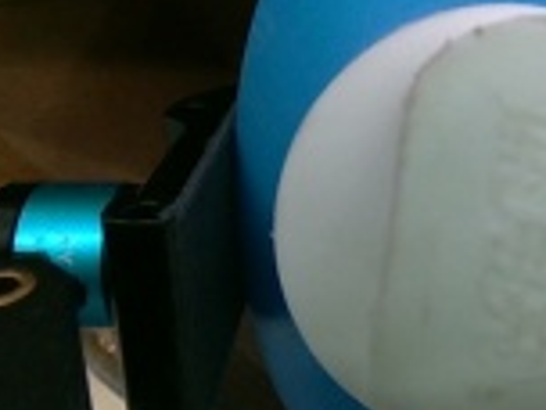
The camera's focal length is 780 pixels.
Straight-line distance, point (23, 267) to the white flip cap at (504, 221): 4 centimeters.
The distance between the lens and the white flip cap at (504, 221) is 6 centimeters.
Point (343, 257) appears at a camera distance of 7 centimeters.
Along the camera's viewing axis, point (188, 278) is 8 centimeters out.
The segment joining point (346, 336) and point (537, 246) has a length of 2 centimeters.
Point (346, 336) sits 7 centimeters from the camera.
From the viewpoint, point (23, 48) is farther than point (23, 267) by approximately 9 centimeters.
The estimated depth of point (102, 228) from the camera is 8 centimeters.
